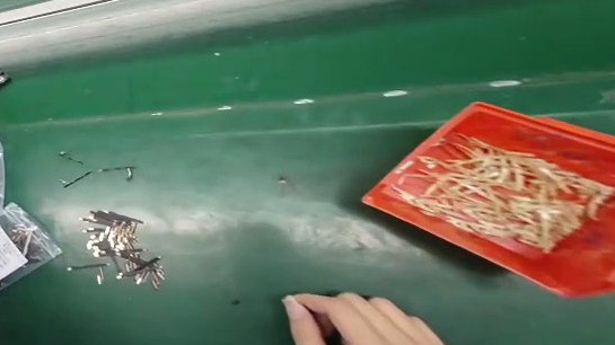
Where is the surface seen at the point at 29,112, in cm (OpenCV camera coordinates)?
(-33.7, -9.4, 41.1)

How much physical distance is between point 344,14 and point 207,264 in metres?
0.419

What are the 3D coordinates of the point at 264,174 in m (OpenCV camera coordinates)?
(-0.033, 0.007, 0.438)

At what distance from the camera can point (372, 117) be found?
47.1 cm

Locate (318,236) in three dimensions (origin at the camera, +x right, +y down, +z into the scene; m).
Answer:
(0.008, 0.079, 0.428)

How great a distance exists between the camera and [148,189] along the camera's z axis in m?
0.412

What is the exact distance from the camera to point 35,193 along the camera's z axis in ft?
1.260

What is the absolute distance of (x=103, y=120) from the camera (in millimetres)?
422

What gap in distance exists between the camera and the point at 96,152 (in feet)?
1.337

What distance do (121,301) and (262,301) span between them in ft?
0.432

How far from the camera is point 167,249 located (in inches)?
15.71

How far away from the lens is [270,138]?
44.8 centimetres

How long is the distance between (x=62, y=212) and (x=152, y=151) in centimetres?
14.9

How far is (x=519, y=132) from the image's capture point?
18.41 inches

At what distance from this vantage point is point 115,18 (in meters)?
0.478
